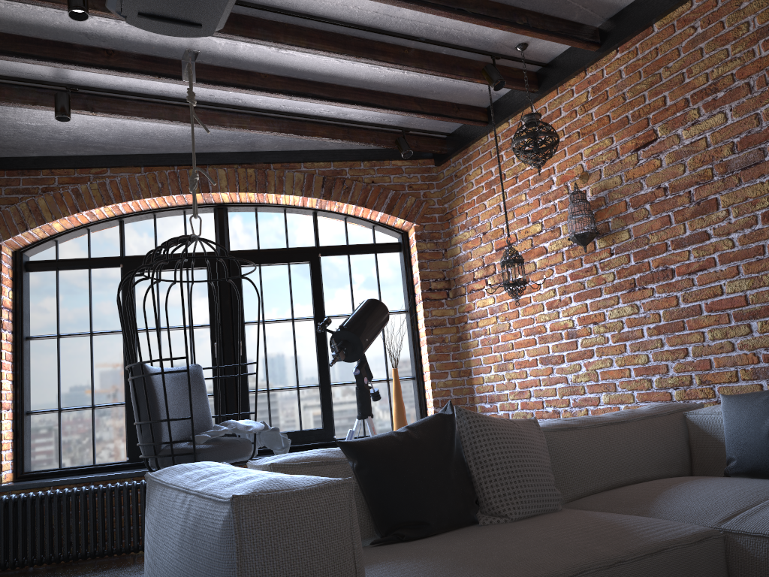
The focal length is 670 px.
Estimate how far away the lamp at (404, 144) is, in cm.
476.3
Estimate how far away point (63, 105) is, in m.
3.696
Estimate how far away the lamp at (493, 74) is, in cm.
384.4
